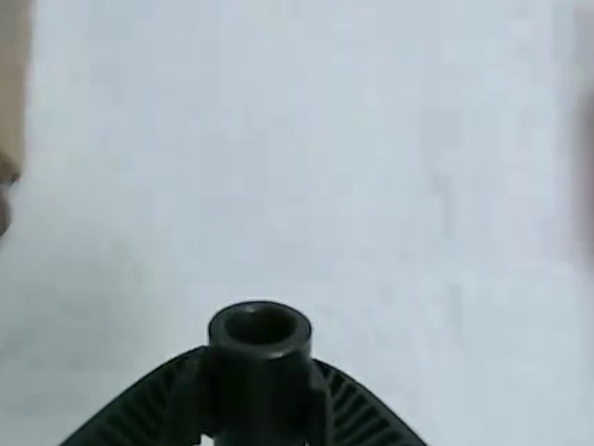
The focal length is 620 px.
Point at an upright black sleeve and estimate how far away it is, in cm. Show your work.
Pixel: (261, 415)
Opposite edges: (206, 406), (327, 397)
Apparent size = √((327 - 206)² + (406 - 397)²) = 121 px
Physical size ≈ 2.6 cm
Depth = focal length · physical size / apparent size = 620 · 2.6 / 121 = 13.3 cm
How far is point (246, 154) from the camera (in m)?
0.23
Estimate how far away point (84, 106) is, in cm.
22.9
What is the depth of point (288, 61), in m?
0.23
